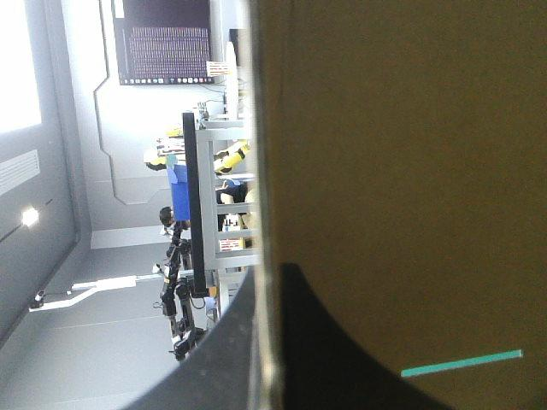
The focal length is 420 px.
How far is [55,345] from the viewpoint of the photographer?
121.93 inches

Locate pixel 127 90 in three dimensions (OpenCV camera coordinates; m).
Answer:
(-1.322, -0.866, 3.946)

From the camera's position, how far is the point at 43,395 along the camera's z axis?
8.927 ft

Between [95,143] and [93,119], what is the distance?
0.741ft

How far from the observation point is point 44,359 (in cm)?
298.7

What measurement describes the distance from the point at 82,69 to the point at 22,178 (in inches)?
44.73

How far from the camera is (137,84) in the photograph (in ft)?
12.951

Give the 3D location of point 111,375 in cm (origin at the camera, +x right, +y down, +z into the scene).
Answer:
(-106.5, 128.9, 286.8)

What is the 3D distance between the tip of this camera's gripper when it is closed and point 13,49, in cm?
376.2

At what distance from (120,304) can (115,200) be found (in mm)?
1109

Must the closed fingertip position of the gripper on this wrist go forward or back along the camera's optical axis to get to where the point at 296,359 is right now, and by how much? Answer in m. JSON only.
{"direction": "back", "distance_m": 0.048}

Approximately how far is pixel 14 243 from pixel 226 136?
7.954ft

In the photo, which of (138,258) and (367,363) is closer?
(367,363)

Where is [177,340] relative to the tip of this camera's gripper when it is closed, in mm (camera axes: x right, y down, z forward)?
(-385, 616, 1637)

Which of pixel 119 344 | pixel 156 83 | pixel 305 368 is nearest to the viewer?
pixel 305 368

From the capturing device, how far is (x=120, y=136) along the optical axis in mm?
4044

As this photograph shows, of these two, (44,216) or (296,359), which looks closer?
(296,359)

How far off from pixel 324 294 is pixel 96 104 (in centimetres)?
416.2

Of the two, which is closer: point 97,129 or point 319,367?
point 319,367

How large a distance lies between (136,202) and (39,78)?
138.9 centimetres

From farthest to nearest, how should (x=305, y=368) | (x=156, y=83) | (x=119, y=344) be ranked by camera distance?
(x=156, y=83)
(x=119, y=344)
(x=305, y=368)

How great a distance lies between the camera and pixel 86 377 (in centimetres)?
284.2

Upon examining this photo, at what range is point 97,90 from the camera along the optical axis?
12.756 ft

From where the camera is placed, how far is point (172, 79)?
3.983m

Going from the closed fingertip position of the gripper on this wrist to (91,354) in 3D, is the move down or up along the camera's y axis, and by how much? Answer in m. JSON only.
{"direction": "down", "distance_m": 1.181}

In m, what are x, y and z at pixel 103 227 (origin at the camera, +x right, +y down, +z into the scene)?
(-1.664, 0.438, 4.253)

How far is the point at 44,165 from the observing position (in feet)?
11.943
